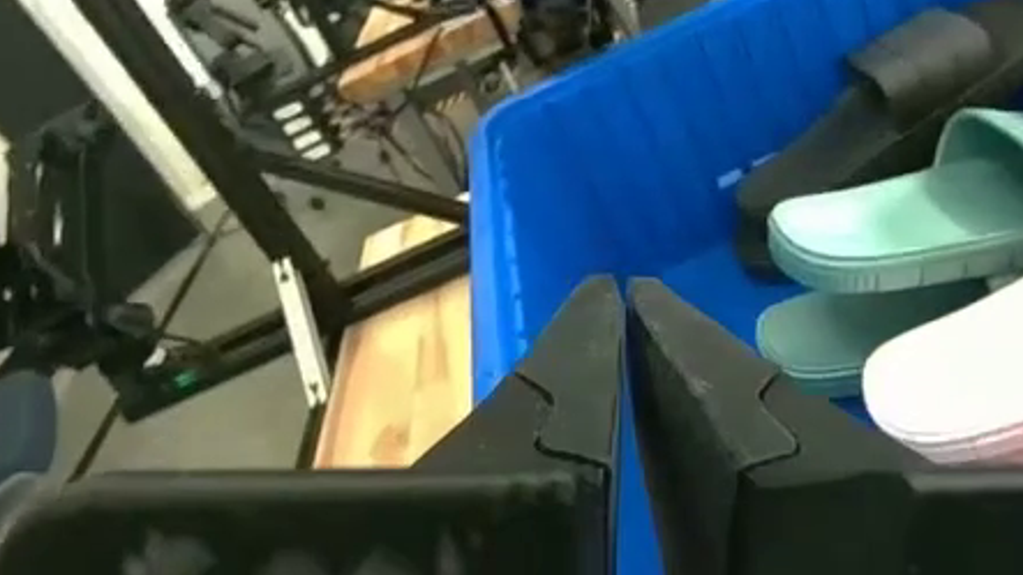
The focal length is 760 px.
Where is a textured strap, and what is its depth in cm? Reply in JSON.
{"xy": [927, 58], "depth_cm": 50.8}
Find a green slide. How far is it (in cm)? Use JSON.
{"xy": [947, 225], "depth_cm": 42.9}
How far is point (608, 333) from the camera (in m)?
0.084
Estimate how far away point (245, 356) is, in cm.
83.5
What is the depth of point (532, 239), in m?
0.478
